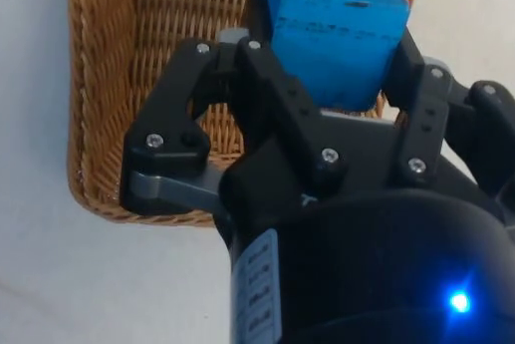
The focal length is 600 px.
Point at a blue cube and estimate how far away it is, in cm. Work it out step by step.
Position in the image: (339, 10)
Edges: (272, 20), (399, 39)
Apparent span = sqrt((399 - 272)^2 + (39 - 20)^2) = 128 px
Physical span ≈ 4.3 cm
Depth = focal length * physical span / apparent span = 600 * 4.3 / 128 = 20.2 cm
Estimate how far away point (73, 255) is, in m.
0.513
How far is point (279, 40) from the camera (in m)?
0.204
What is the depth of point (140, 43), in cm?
40.0
